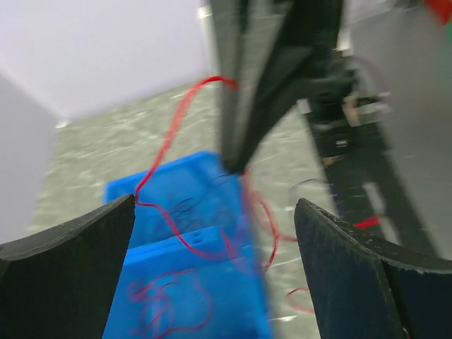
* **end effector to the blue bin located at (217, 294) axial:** 2.1 inches
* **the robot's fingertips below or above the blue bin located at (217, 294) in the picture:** above
